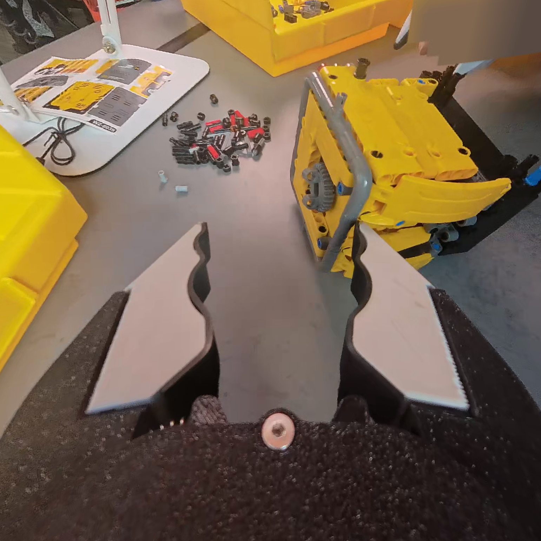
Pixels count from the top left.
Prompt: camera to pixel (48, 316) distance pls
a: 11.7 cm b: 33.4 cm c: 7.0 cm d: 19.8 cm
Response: d: 19.8 cm

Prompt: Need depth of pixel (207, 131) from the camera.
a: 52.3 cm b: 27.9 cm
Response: b: 27.9 cm

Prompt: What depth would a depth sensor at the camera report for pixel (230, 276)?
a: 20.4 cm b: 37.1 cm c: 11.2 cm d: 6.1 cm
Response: a: 20.4 cm

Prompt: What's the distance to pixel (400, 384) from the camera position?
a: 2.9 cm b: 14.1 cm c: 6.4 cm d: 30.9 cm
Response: c: 6.4 cm

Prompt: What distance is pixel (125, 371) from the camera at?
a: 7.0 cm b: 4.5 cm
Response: a: 7.0 cm

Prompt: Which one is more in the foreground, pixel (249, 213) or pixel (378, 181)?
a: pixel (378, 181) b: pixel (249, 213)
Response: a: pixel (378, 181)

